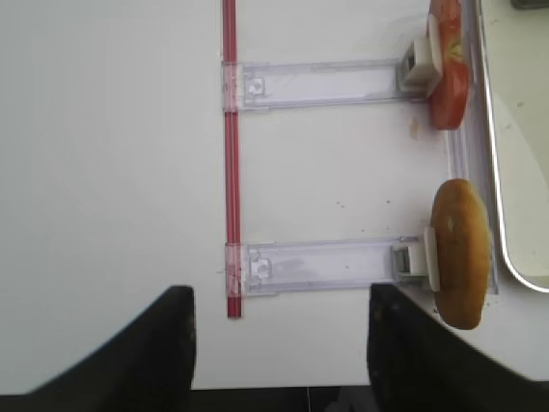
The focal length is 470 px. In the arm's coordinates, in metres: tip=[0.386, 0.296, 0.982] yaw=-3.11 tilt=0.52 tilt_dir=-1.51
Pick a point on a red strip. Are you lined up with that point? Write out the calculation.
Red strip: pixel (230, 26)
Spot straight below the gripper: (283, 293)
Offset right in the image ≈ -0.040 m
Offset up in the image ≈ 0.206 m
Image right, in the arm's axes = (cos(yaw), sin(yaw)) = (cos(-3.11), sin(-3.11)) = (-1.000, -0.032)
Image up, in the arm's axes = (-sin(yaw), cos(yaw)) = (0.032, -1.000)
Move = offset right × image right + offset up × image up = -0.040 × (-1.000, -0.032) + 0.206 × (0.032, -1.000) = (0.047, -0.205) m
New position = tip + move = (0.386, 0.296) + (0.047, -0.205) = (0.433, 0.091) m
Distance to move = √(0.047² + (-0.205)²) = 0.210 m
Lined up (within 0.02 m)? 0.210 ≥ 0.02, so no
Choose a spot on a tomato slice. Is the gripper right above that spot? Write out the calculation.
Tomato slice: pixel (448, 98)
Spot straight below the gripper: (283, 293)
Offset right in the image ≈ 0.107 m
Offset up in the image ≈ 0.124 m
Image right, in the arm's axes = (cos(yaw), sin(yaw)) = (cos(-3.11), sin(-3.11)) = (-1.000, -0.032)
Image up, in the arm's axes = (-sin(yaw), cos(yaw)) = (0.032, -1.000)
Move = offset right × image right + offset up × image up = 0.107 × (-1.000, -0.032) + 0.124 × (0.032, -1.000) = (-0.103, -0.127) m
New position = tip + move = (0.386, 0.296) + (-0.103, -0.127) = (0.283, 0.169) m
Distance to move = √((-0.103)² + (-0.127)²) = 0.164 m
Lined up (within 0.02 m)? 0.164 ≥ 0.02, so no
